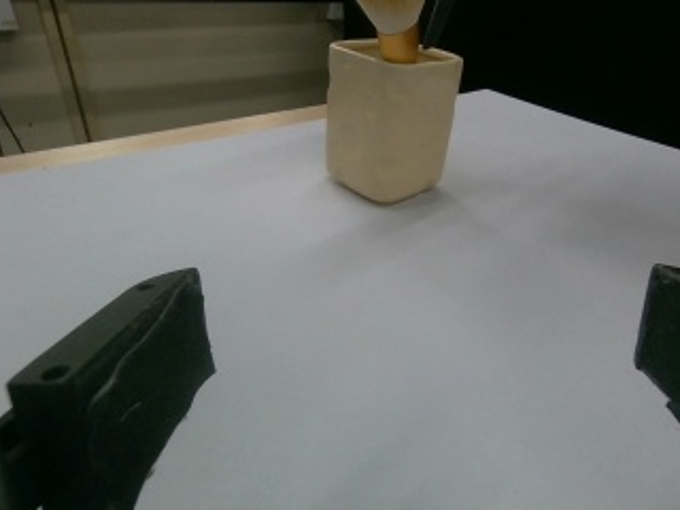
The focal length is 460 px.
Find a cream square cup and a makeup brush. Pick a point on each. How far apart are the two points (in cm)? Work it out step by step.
Cream square cup: pixel (389, 100), depth ≈ 31.7 cm
Makeup brush: pixel (400, 37), depth ≈ 29.2 cm
Difference in the image plane ≈ 3.3 cm
Depth difference = 31.7 - 29.2 = 2.5 cm
Total distance = √(difference in the image plane² + depth difference²) = √(3.3² + 2.5²) = 4.1 cm
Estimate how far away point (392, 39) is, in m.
0.294
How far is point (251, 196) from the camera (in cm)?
36.2
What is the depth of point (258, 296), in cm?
26.4
